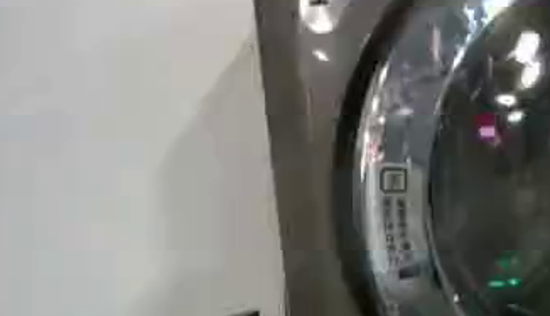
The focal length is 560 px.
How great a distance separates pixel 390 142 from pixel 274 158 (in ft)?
0.40

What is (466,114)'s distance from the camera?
0.54 metres

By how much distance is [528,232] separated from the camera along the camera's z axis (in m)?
0.58

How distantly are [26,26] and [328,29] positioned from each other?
1164 millimetres

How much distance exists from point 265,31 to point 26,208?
3.596ft

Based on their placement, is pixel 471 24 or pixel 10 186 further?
pixel 10 186

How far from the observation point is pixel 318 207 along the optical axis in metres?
0.55

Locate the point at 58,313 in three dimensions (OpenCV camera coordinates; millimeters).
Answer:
(-524, 383, 1439)

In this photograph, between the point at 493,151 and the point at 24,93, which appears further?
the point at 24,93

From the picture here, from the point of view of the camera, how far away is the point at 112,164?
1458 millimetres

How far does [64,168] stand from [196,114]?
1.131 feet

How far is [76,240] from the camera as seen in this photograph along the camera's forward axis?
1.45 metres

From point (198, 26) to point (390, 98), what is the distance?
1.04 metres

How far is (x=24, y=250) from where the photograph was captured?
1.45 metres

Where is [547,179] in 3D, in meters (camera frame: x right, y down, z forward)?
(0.301, 0.023, 0.579)

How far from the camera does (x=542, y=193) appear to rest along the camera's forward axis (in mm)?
578

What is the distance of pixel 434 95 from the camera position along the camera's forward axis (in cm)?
51.2

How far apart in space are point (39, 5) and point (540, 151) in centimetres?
130.4

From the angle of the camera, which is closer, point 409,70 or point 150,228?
point 409,70

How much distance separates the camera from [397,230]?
513 millimetres

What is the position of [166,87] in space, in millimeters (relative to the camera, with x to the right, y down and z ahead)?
(-265, -176, 1467)
